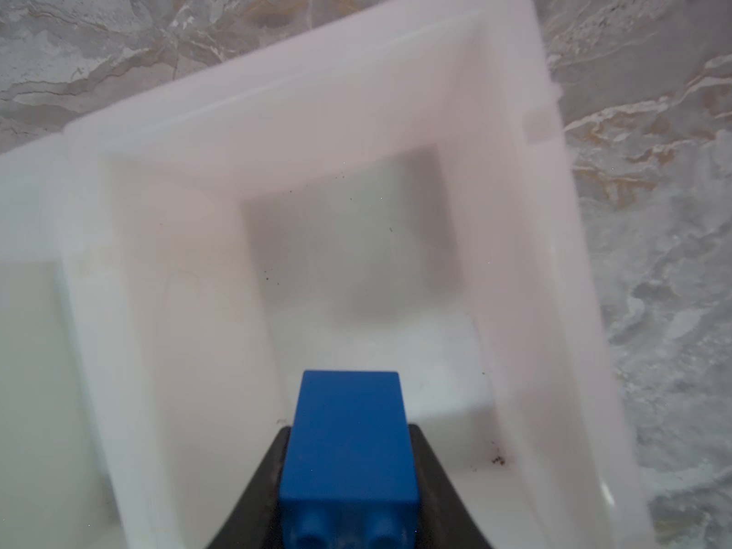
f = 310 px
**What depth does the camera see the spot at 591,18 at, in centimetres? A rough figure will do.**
about 14cm

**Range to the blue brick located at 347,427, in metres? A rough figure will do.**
about 0.08m

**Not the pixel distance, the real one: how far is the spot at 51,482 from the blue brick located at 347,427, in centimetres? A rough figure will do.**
about 18cm

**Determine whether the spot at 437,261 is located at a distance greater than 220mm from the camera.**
no

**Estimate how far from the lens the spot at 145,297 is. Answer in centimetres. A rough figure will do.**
about 8cm

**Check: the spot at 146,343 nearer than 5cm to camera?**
no

